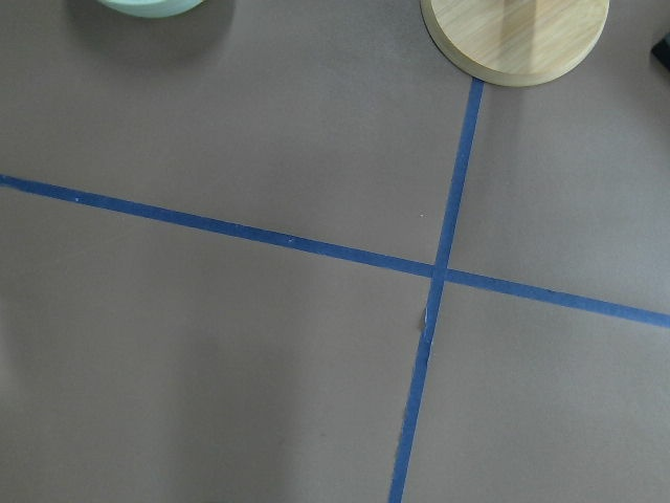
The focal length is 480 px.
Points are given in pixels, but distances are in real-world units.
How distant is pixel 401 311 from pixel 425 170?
112mm

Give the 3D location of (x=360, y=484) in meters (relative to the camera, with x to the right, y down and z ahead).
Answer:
(0.018, 0.177, 0.364)

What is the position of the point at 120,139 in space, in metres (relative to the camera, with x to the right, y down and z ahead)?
(-0.169, -0.086, 0.381)

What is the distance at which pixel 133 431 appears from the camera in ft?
1.199

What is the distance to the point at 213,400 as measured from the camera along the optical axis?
36.7cm

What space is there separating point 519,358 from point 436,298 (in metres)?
0.079

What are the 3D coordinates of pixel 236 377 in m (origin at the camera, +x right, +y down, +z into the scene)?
(-0.076, 0.097, 0.369)

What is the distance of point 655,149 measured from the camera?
1.263 ft

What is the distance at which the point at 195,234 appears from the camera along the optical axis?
0.376m

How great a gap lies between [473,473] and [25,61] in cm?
47.5

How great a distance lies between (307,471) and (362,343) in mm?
104

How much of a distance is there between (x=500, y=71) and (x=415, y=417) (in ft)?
0.900

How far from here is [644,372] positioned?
0.372 metres

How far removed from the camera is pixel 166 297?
37.2cm

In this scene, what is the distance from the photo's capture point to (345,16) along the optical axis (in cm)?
39.0

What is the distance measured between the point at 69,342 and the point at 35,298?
0.143 ft

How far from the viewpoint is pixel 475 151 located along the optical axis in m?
0.383

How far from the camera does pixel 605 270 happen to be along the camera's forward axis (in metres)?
0.378
